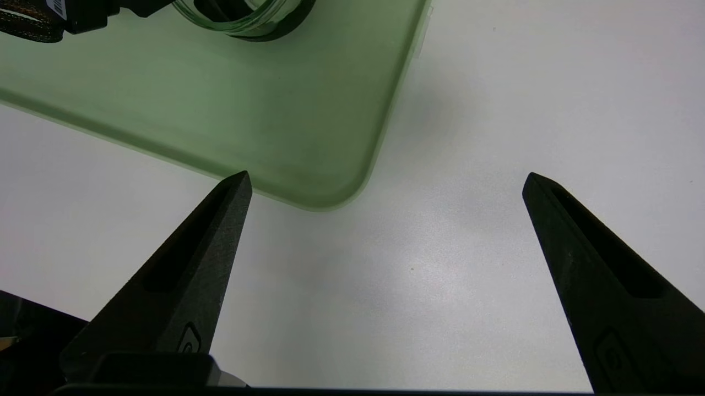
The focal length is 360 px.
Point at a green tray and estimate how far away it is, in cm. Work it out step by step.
Location: (228, 105)
Edge pixels: (9, 105), (391, 105)
Apparent size = 391 - 9 = 382 px
Physical size ≈ 25.8 cm
Distance from the camera = focal length * physical size / apparent size = 360 * 25.8 / 382 = 24.3 cm
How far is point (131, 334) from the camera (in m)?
0.063
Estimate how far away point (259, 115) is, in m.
0.232
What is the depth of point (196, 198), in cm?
24.5
